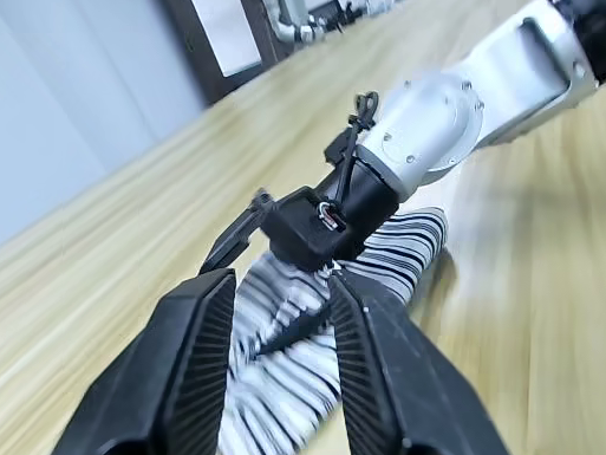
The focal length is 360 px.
Point column 382, row 169 sits 8.9 inches from the camera.
The camera is separated from point column 555, row 235 by 9.9 inches.
From the viewpoint of this photo, point column 517, row 293 is 8.7 inches away.
The image puts point column 37, row 268 at a depth of 20.9 inches.
Relative to the camera, point column 507, row 103 sits at a depth of 9.2 inches.
